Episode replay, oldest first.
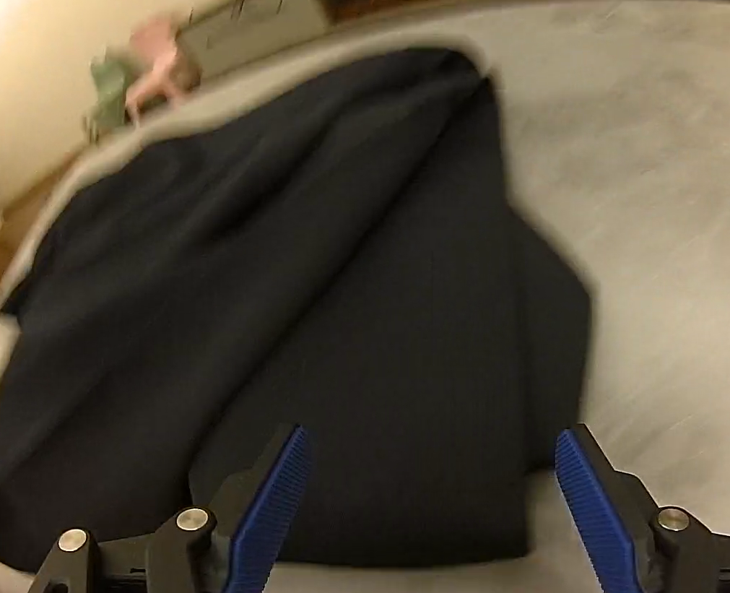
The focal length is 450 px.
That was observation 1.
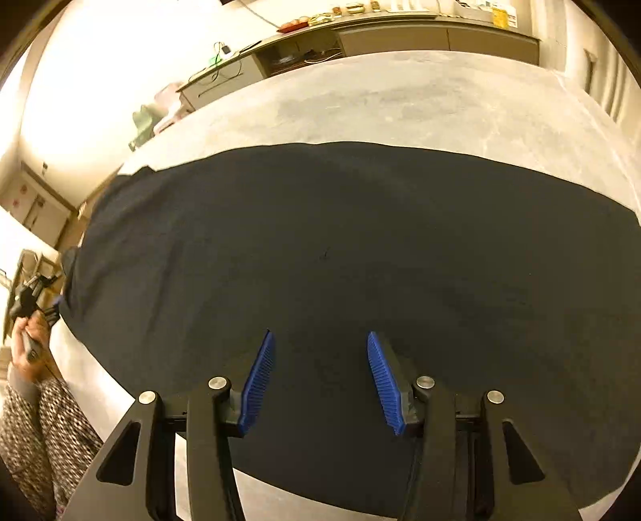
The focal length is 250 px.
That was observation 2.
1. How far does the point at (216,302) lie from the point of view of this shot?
Around 17.1 cm.
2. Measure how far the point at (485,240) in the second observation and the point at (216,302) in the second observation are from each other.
Around 18.9 cm.
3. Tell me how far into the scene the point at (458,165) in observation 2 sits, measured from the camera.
Around 15.9 cm.
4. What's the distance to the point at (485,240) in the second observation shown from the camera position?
Around 12.9 cm.
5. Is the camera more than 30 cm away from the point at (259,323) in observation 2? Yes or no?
No.
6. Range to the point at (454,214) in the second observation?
Around 14.3 cm.
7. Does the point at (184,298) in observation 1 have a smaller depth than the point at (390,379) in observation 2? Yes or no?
No.
